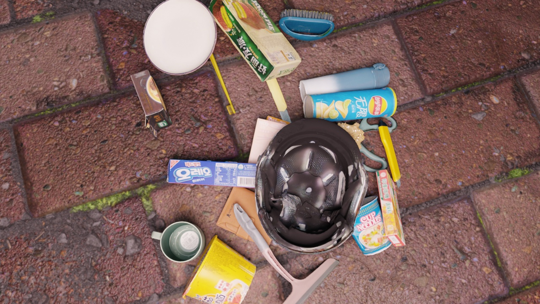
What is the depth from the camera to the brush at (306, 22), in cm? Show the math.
Edge pixels: (278, 23), (334, 27)
Real size across the view ≈ 14.4 cm
Apparent size = √((334 − 278)² + (27 − 23)²) = 56 px
Focal length ≈ 390 px
Depth = focal length × real size / apparent size = 390 × 14.4 / 56 = 100.3 cm
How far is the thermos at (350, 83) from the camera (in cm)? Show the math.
Edge pixels: (300, 93), (389, 73)
Real size across the view ≈ 22.6 cm
Apparent size = √((389 − 300)² + (93 − 73)²) = 91 px
Depth = focal length × real size / apparent size = 390 × 22.6 / 91 = 96.9 cm
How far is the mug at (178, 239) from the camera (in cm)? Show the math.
Edge pixels: (151, 237), (205, 237)
Real size across the view ≈ 11.6 cm
Apparent size = 205 − 151 = 54 px
Depth = focal length × real size / apparent size = 390 × 11.6 / 54 = 83.8 cm
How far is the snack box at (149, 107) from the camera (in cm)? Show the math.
Edge pixels: (132, 74), (156, 137)
Real size across the view ≈ 15.5 cm
Apparent size = √((156 − 132)² + (137 − 74)²) = 67 px
Depth = focal length × real size / apparent size = 390 × 15.5 / 67 = 90.2 cm
